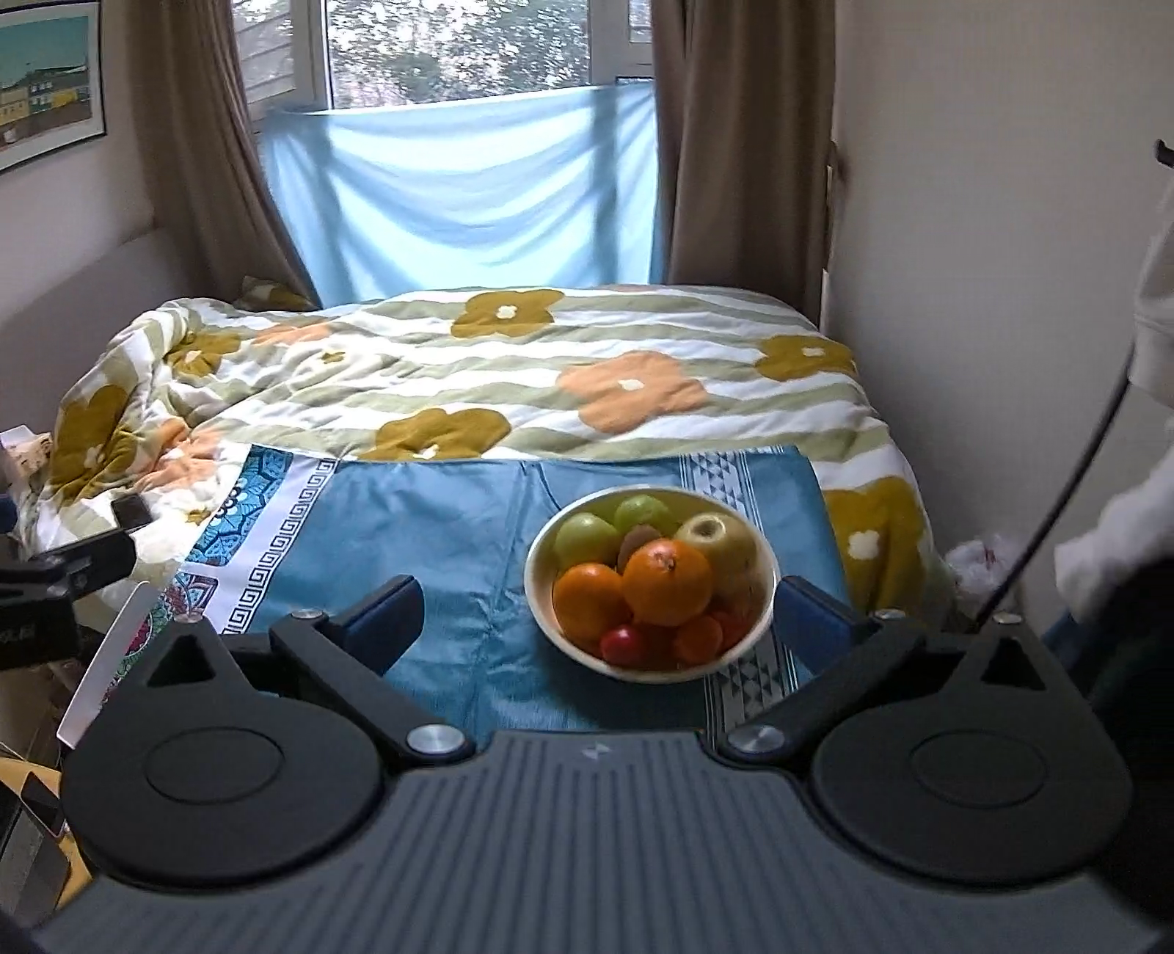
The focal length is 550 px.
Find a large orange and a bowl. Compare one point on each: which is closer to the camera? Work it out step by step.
Large orange: pixel (666, 574), depth ≈ 35.6 cm
Bowl: pixel (613, 498), depth ≈ 50.1 cm
Depths: 35.6 < 50.1
Answer: large orange
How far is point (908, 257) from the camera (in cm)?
103.6
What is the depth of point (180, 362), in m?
1.134
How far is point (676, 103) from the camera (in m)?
1.321
